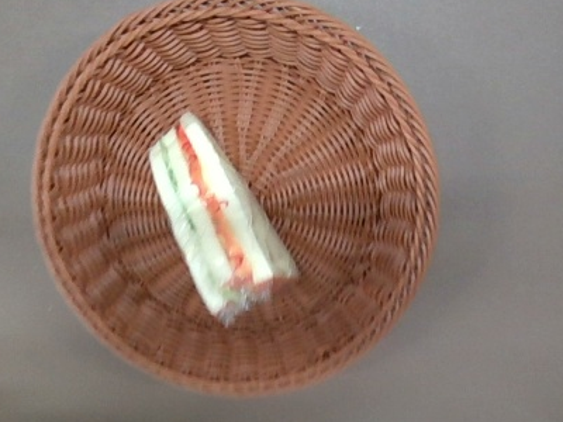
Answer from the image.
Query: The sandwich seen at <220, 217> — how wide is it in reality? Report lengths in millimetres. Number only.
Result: 58
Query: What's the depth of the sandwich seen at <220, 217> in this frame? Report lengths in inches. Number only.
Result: 13.9
